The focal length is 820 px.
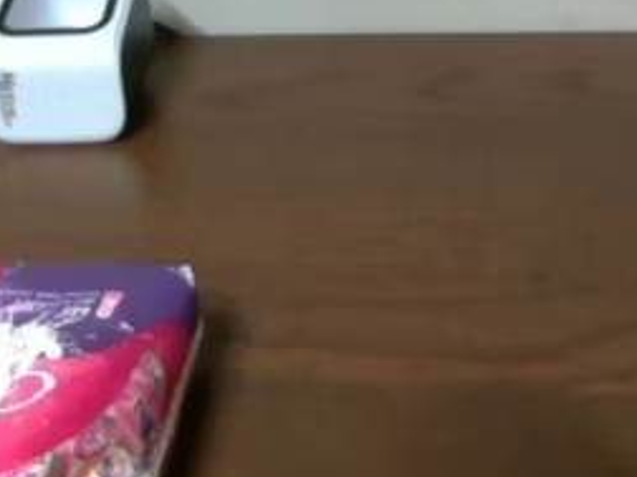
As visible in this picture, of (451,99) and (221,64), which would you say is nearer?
(451,99)

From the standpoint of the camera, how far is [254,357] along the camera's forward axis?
34.3 cm

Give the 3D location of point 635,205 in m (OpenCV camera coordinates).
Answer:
(0.159, -0.017, 0.405)

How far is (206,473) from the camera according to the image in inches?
11.80

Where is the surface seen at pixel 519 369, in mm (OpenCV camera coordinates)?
(79, 51, 326)

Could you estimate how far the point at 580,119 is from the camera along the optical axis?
47.9 cm

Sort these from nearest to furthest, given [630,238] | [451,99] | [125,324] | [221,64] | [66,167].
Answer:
[125,324], [630,238], [66,167], [451,99], [221,64]

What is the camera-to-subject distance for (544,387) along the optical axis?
0.318 m

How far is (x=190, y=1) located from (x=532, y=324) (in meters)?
0.386

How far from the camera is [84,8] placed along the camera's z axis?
488mm

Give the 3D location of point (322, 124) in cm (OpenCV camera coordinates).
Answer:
(0.3, -6.9, 49.4)

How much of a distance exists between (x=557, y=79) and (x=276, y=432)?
12.74 inches

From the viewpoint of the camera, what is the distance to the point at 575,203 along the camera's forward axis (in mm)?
411

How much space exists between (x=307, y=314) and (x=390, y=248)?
0.189 ft

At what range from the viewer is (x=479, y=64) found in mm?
548

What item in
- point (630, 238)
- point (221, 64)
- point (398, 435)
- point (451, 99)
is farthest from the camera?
point (221, 64)

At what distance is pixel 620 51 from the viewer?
548mm

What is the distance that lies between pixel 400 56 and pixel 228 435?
333 mm

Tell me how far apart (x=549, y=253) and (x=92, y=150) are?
270 millimetres

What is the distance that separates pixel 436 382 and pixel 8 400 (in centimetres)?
15.6

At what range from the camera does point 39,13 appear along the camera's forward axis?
488 millimetres

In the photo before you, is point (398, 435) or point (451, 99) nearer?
point (398, 435)
